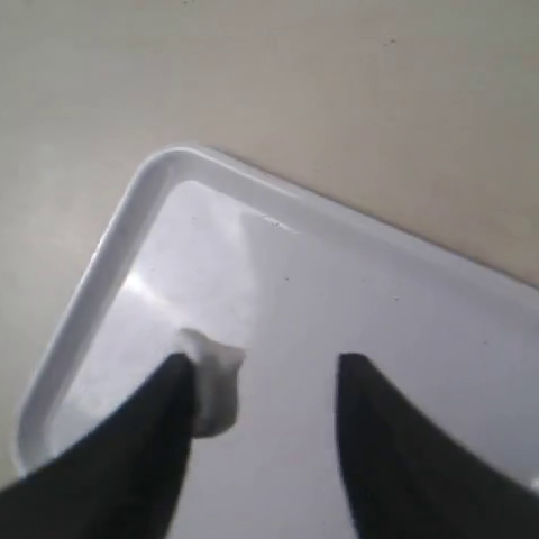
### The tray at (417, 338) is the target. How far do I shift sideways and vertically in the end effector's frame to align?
Shift 61 millimetres to the right and 41 millimetres down.

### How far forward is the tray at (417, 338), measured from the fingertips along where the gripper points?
95 millimetres along the approach axis.

